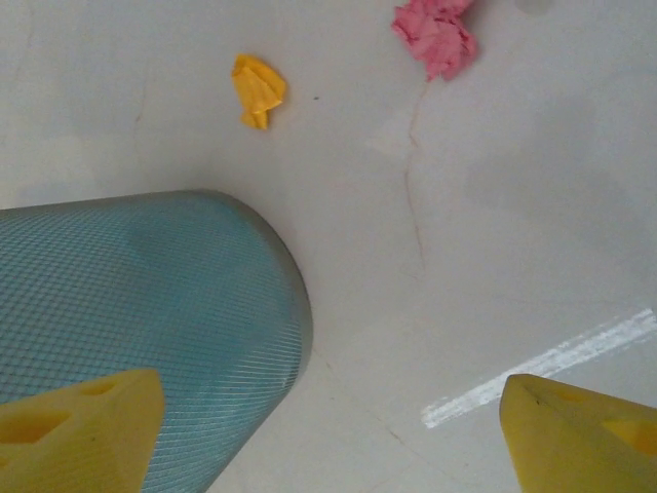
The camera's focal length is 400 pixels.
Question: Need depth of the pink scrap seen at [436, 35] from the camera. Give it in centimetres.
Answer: Around 20.8 centimetres.

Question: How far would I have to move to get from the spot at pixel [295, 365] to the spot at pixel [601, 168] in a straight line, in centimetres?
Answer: Around 24.1 centimetres.

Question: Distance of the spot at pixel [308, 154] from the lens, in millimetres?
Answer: Around 290 millimetres.

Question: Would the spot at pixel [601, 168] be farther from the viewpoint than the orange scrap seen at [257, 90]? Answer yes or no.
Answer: No.

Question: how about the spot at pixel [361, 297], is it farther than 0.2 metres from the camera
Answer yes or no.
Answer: Yes.

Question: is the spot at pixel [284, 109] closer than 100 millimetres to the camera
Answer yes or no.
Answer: No.

